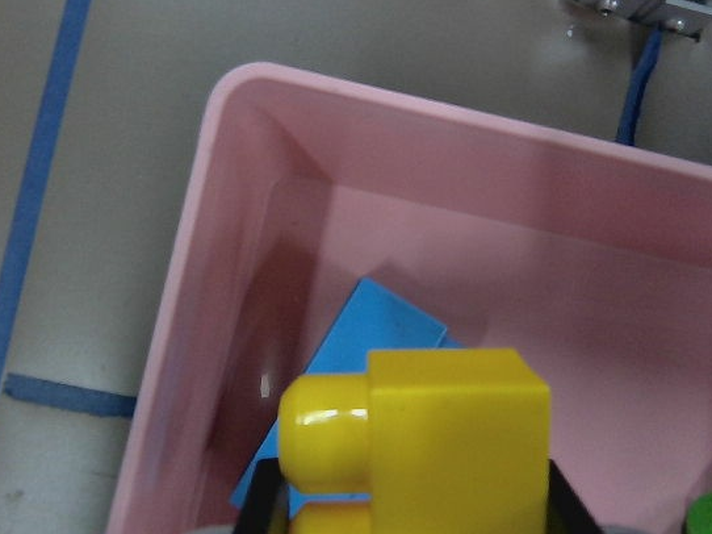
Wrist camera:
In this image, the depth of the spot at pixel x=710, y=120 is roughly 27 cm.
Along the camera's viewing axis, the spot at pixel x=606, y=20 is 27 cm out.
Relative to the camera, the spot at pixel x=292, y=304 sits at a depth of 25 cm.
